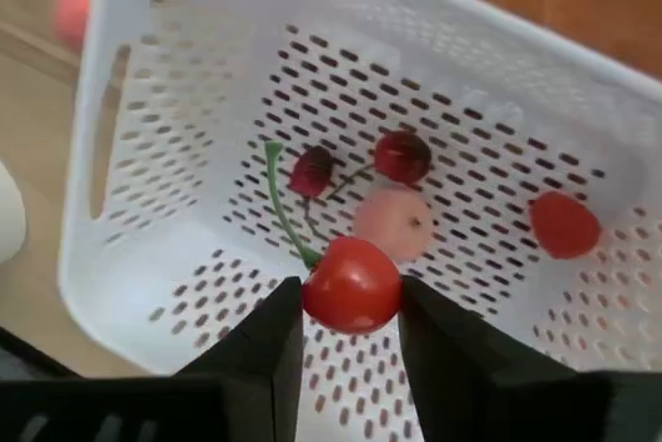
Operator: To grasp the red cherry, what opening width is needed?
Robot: about 2.3cm
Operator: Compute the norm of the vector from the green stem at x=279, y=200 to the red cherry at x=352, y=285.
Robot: about 11.5cm
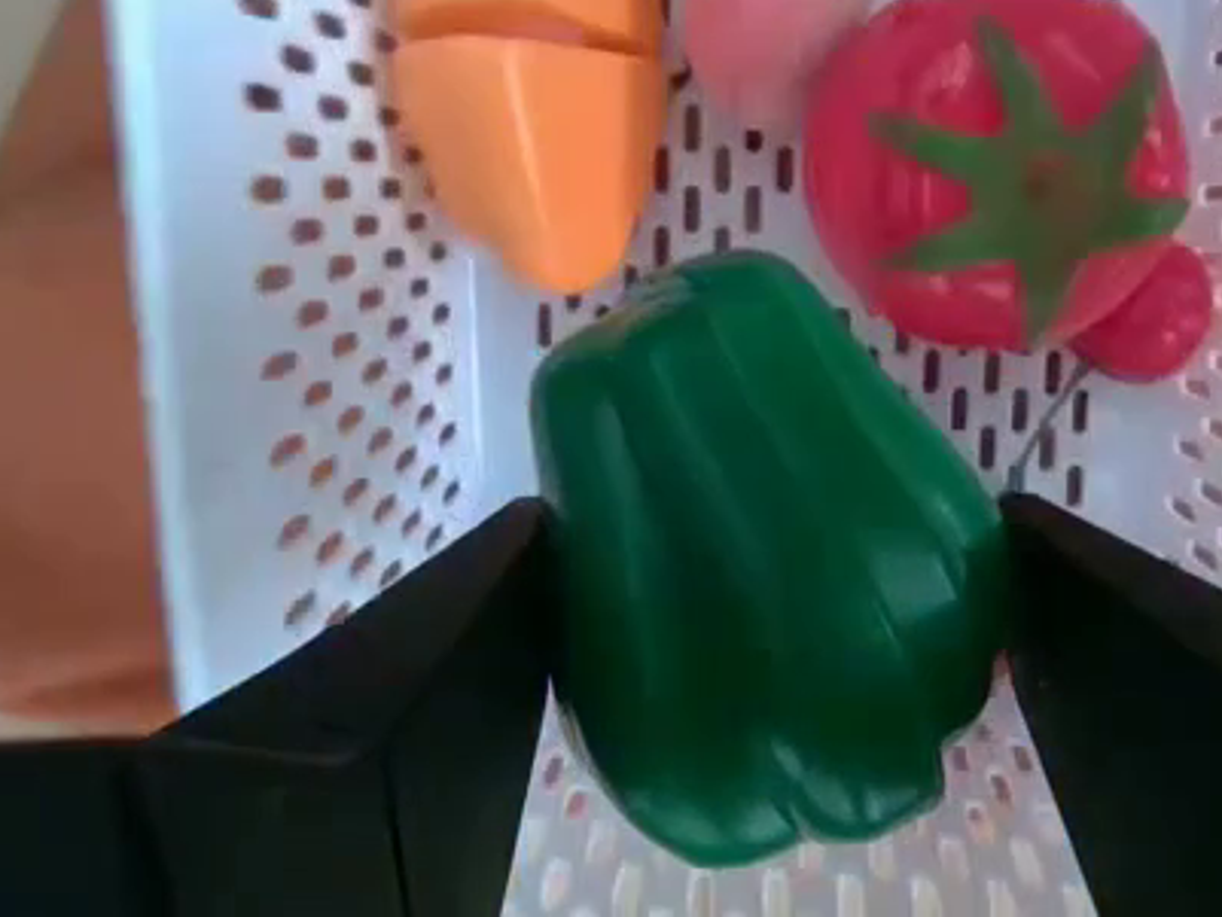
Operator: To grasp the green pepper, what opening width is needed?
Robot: about 4.0cm
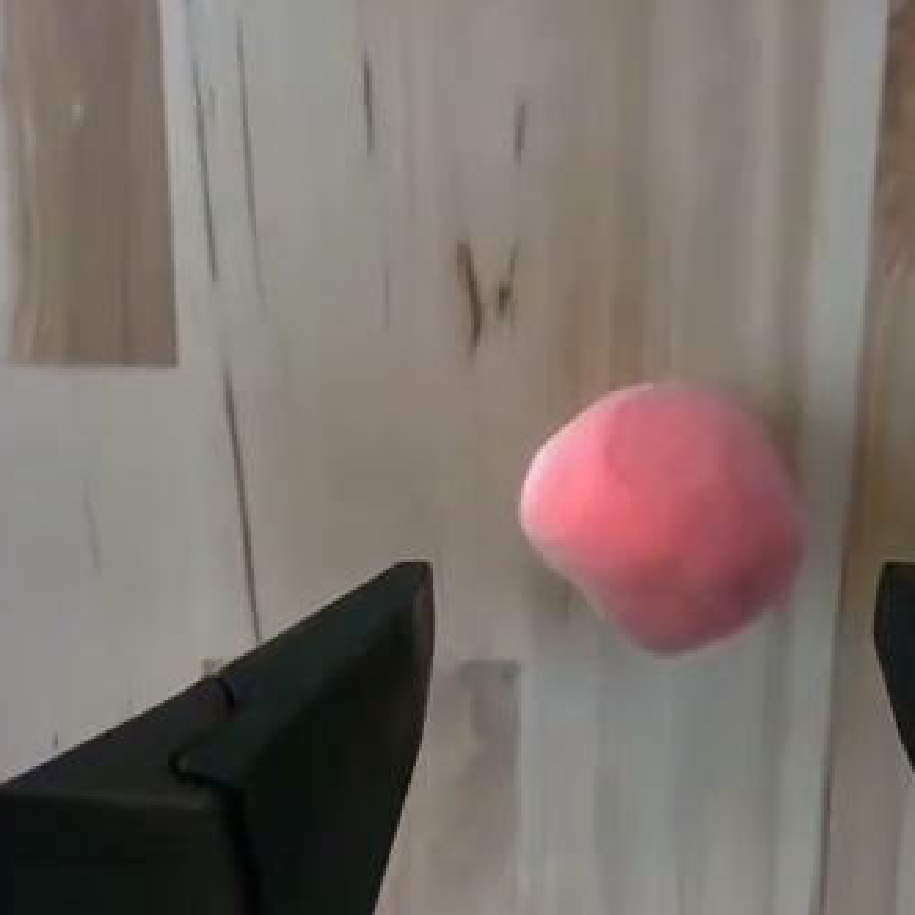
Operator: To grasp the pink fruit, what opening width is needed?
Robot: about 3.1cm
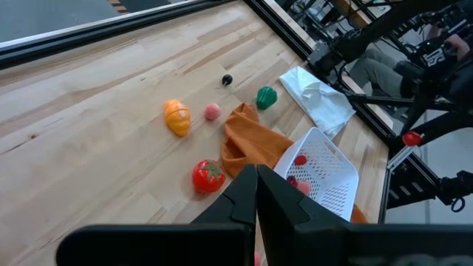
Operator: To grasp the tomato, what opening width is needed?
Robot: about 4.9cm
